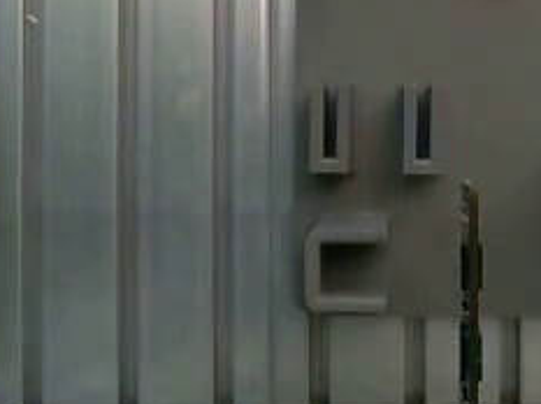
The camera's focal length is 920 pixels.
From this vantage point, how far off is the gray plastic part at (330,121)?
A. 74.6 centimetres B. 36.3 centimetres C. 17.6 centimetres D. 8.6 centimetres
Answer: B. 36.3 centimetres
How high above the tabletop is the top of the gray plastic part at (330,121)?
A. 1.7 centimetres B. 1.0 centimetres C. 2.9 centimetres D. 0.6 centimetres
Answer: C. 2.9 centimetres
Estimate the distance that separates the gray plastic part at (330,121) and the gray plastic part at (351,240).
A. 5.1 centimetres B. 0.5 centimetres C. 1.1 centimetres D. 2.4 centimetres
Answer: A. 5.1 centimetres
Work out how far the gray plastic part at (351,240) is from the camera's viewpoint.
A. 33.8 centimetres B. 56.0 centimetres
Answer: A. 33.8 centimetres
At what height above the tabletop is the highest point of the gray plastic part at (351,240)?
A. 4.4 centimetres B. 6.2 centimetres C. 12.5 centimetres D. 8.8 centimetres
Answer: A. 4.4 centimetres
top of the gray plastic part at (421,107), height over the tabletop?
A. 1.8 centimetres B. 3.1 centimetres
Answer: B. 3.1 centimetres
